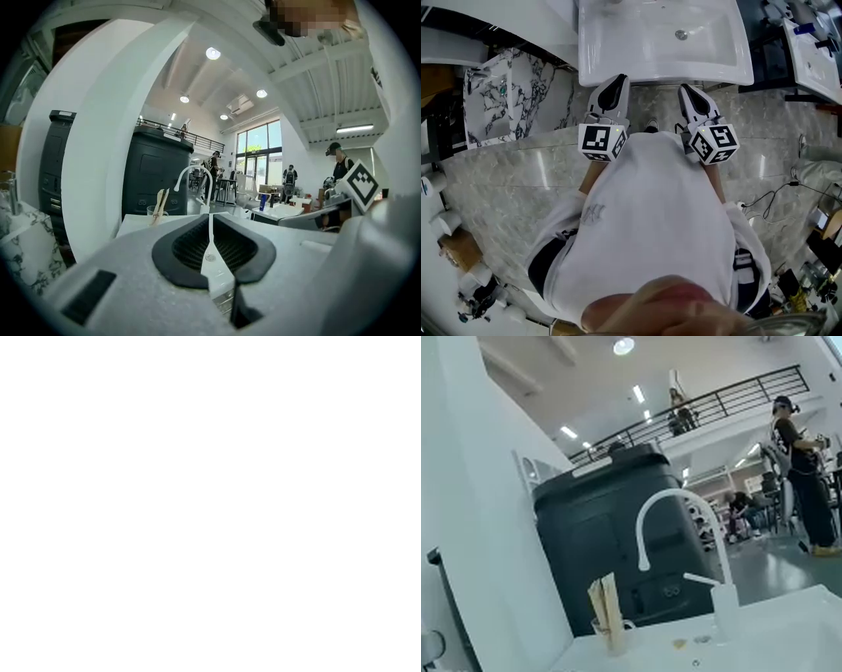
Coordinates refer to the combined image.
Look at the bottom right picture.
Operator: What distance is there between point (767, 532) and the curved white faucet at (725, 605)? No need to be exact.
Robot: 4539 millimetres.
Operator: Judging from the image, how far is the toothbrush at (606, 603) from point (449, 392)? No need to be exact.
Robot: 749 millimetres.
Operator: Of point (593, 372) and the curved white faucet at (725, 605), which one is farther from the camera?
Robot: Point (593, 372).
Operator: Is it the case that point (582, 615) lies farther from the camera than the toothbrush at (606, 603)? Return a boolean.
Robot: True
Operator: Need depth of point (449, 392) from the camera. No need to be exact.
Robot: 547 millimetres.
